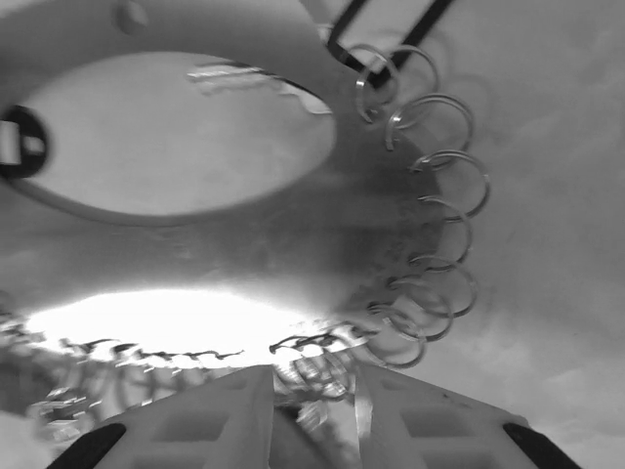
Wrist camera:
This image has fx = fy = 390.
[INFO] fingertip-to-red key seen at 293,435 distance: 53 millimeters
